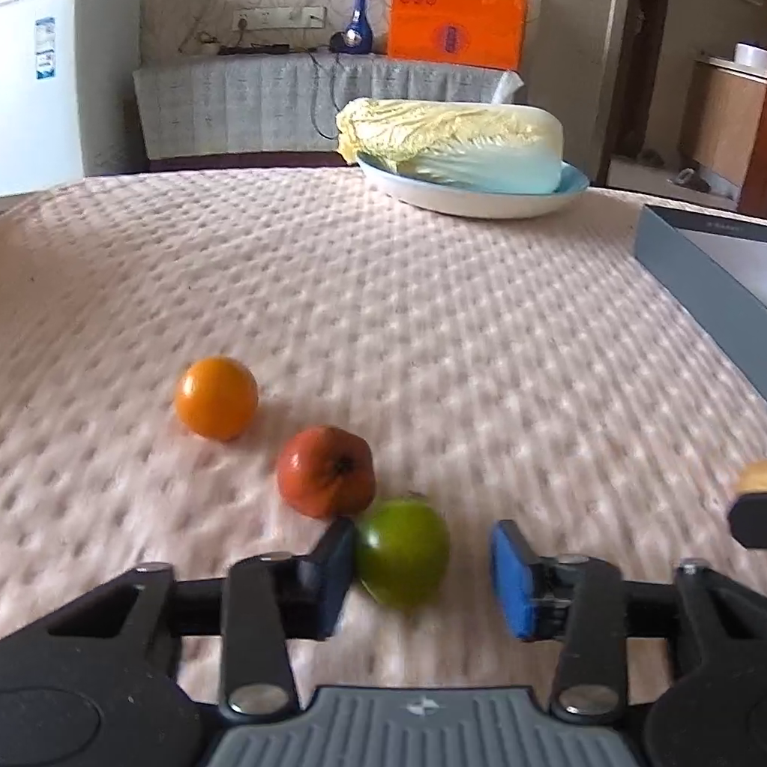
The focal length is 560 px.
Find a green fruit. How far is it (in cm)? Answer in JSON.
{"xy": [402, 564], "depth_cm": 14.4}
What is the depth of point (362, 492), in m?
0.17
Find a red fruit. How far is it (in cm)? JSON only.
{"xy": [326, 470], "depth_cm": 16.3}
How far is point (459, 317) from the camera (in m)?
0.29
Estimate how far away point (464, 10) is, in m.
1.36
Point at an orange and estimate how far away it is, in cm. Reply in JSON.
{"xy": [217, 397], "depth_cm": 19.1}
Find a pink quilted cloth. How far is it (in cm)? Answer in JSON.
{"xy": [427, 307], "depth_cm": 29.8}
